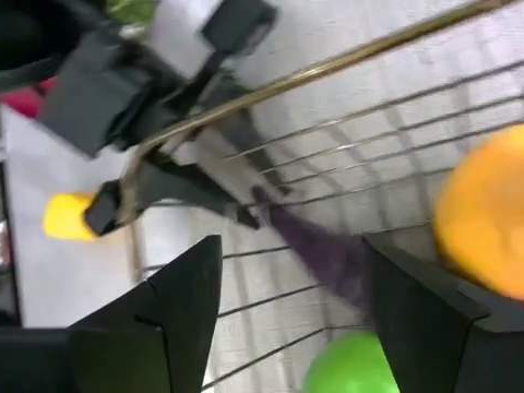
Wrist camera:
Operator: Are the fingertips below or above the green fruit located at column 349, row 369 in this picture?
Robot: In the picture, the fingertips are above the green fruit located at column 349, row 369.
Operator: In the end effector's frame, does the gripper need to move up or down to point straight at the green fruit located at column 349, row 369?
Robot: Move the gripper down.
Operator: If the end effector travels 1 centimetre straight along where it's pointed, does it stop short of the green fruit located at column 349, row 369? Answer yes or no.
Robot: yes
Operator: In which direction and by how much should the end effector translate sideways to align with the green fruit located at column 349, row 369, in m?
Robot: My estimate is 0.028 metres to the right.
